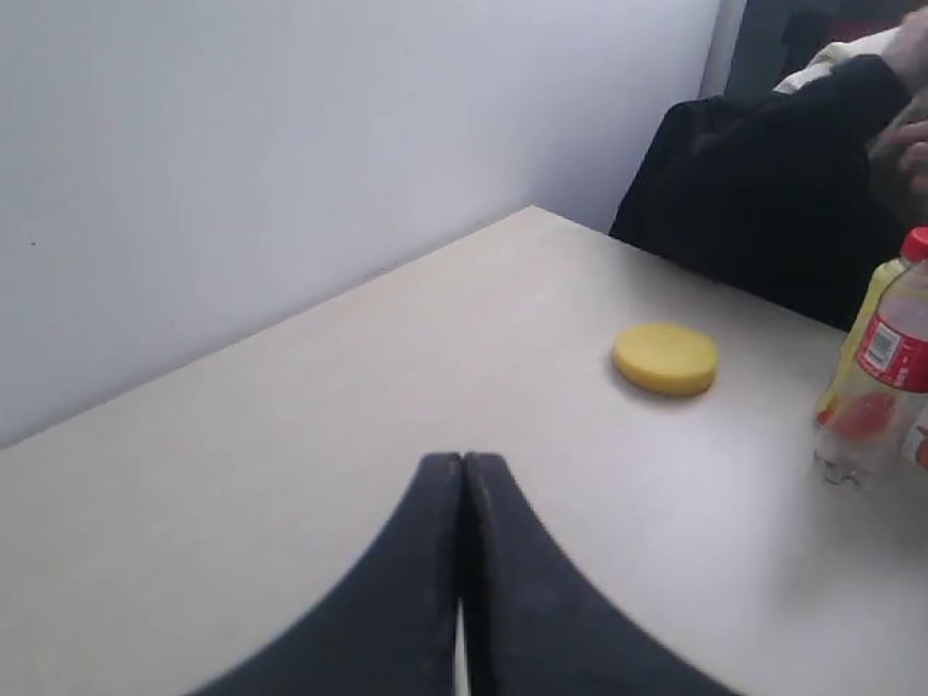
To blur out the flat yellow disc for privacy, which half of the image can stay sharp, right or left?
left
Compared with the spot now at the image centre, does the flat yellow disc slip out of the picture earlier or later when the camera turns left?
earlier
